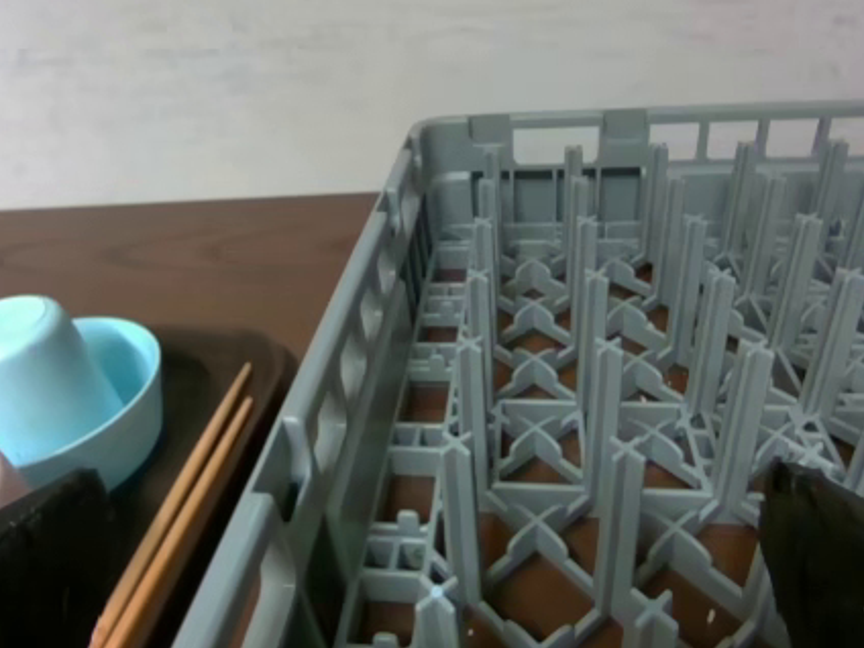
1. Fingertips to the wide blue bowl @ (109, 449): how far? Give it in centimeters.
about 26.5 cm
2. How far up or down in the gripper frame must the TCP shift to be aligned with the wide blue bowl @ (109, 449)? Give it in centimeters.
down: 12.9 cm
